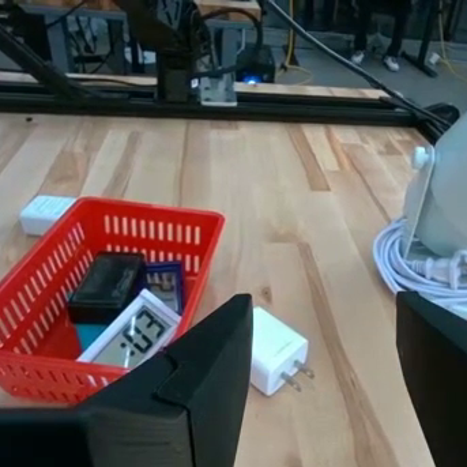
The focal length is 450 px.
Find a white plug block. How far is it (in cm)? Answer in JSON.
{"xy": [46, 208], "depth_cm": 38.3}
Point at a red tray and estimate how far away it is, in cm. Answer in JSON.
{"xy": [14, 335], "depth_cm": 26.3}
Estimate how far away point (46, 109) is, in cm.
60.0
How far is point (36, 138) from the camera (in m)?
0.541
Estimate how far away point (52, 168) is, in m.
0.486
